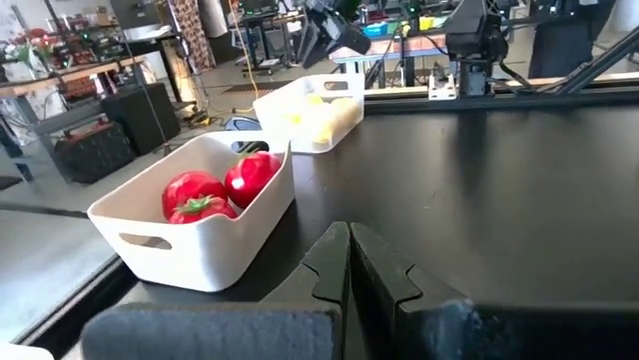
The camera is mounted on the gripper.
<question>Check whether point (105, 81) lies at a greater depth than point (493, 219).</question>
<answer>yes</answer>
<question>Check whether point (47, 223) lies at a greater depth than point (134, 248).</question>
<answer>yes</answer>
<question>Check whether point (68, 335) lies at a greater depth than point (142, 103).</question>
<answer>no</answer>
